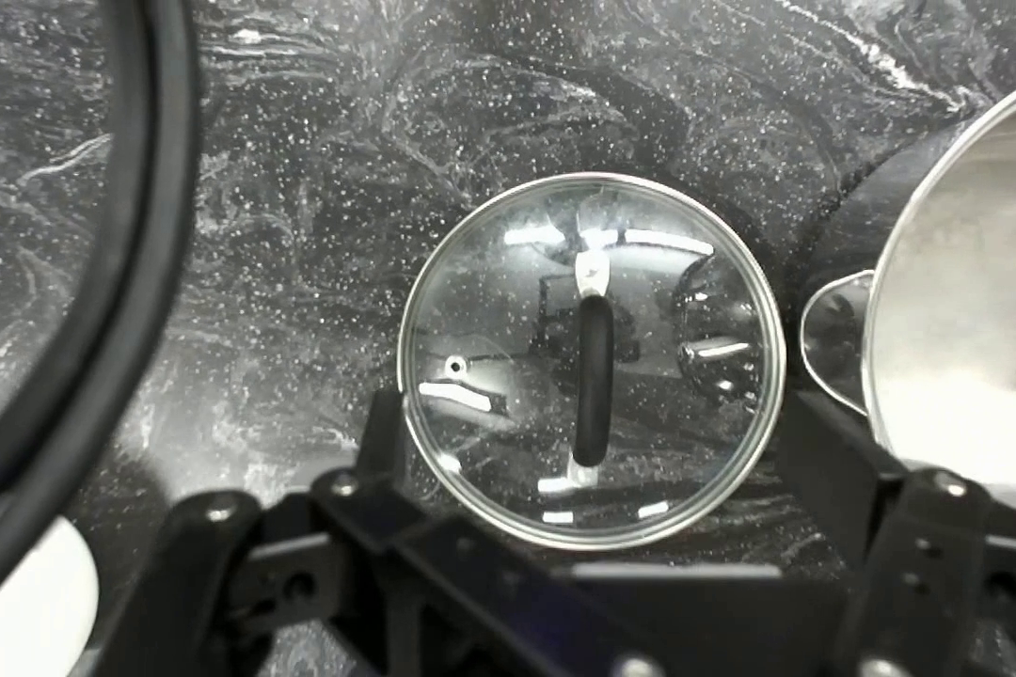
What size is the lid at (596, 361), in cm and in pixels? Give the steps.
Physical span ≈ 17.2 cm
Edges: (398, 361), (784, 361)
Apparent span = 784 − 398 = 386 px
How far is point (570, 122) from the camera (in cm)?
30.4
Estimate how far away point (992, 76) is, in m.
0.283
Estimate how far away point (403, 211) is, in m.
0.318
